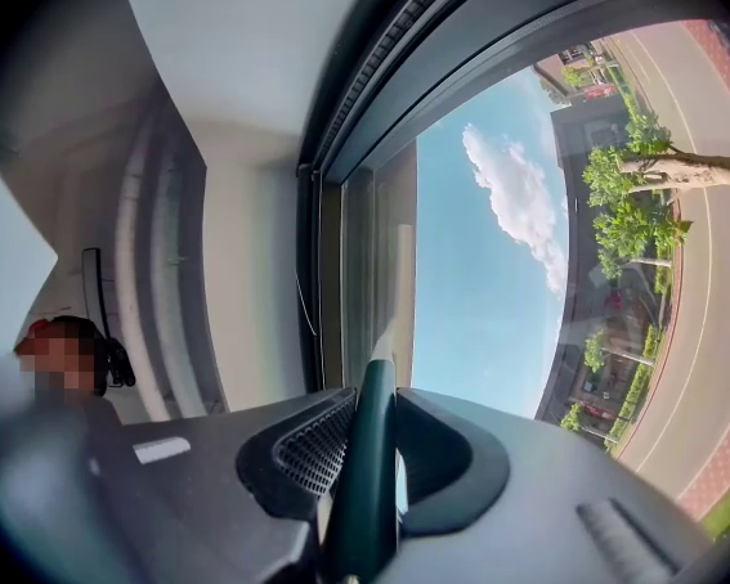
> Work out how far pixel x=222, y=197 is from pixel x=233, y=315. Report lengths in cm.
31.1 centimeters.
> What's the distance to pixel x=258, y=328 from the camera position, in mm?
502 millimeters.
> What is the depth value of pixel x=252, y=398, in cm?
51.0 centimeters.
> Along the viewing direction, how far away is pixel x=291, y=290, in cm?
53.0 centimeters.
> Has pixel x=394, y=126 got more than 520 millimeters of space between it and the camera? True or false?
False.
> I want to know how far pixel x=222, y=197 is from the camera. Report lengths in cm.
42.1 centimeters.
